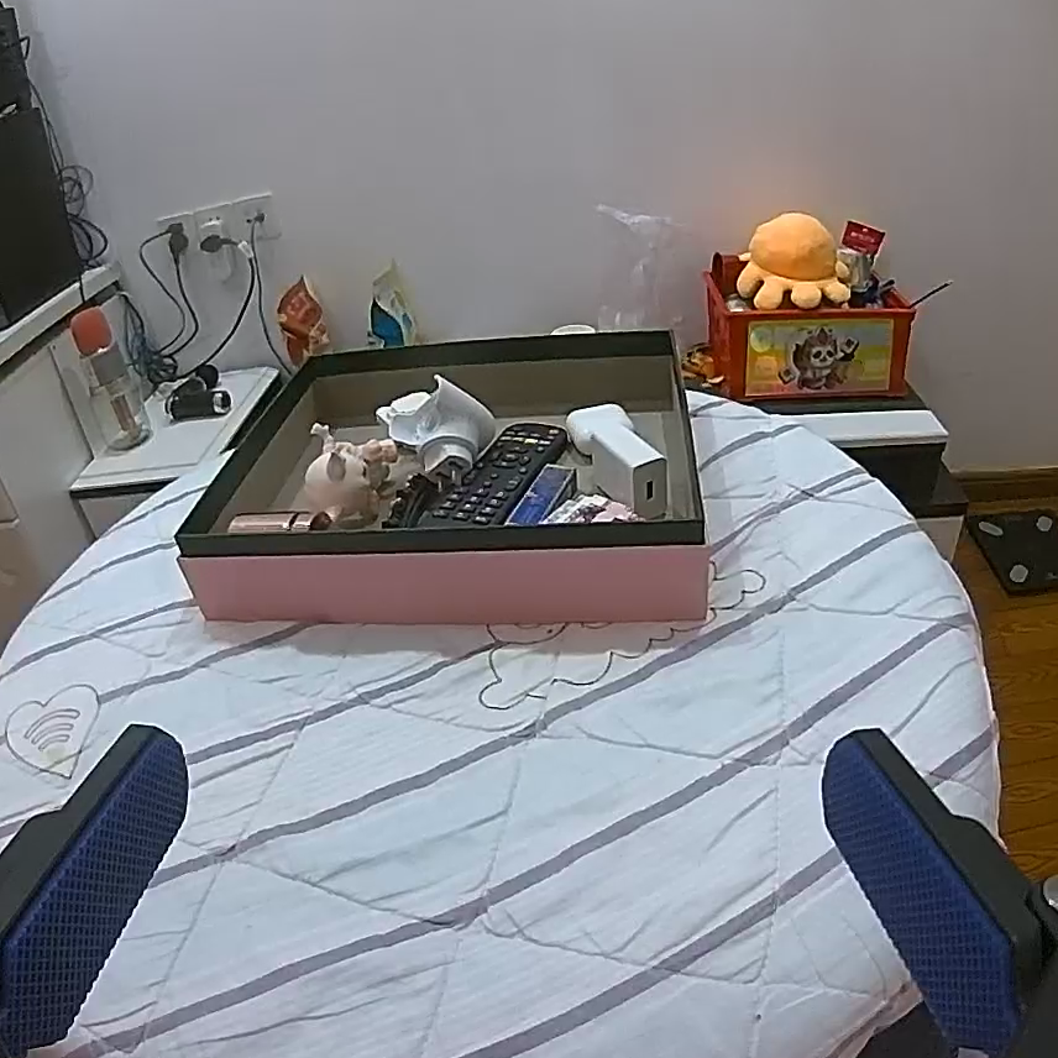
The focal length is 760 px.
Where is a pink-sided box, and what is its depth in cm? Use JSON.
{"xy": [627, 567], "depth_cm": 36.2}
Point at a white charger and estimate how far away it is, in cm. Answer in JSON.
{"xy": [627, 467], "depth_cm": 42.1}
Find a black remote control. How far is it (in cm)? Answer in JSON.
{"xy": [524, 450], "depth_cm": 49.3}
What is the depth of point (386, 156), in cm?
122.6
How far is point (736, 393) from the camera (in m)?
1.196
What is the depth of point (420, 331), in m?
1.408
